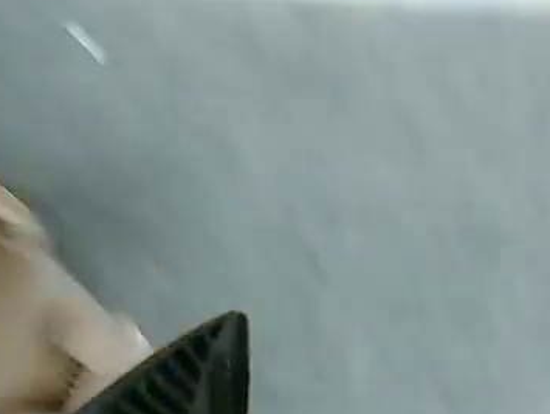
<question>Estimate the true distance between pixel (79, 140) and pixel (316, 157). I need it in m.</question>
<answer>About 0.128 m</answer>
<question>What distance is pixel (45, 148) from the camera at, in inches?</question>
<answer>About 14.9 in</answer>
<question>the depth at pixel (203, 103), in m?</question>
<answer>About 0.385 m</answer>
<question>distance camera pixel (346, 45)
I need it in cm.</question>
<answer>About 39.6 cm</answer>
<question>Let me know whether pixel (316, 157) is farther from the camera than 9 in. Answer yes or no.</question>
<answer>Yes</answer>
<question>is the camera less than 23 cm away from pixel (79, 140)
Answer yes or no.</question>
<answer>No</answer>
